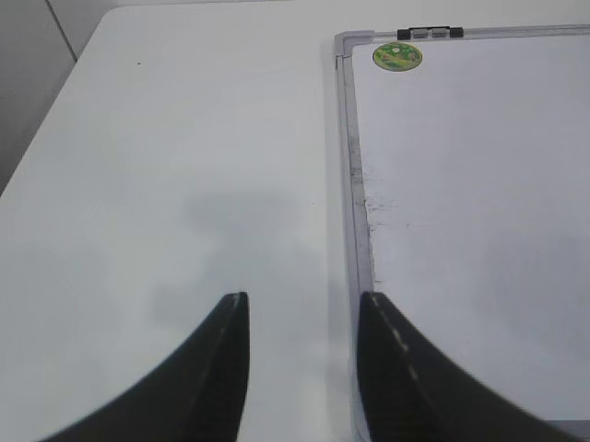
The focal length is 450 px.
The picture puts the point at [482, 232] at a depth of 36 cm.
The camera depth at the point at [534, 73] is 48 cm.
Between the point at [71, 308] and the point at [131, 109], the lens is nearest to the point at [71, 308].
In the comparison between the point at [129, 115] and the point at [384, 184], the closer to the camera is the point at [384, 184].
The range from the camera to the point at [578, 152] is 41 cm.
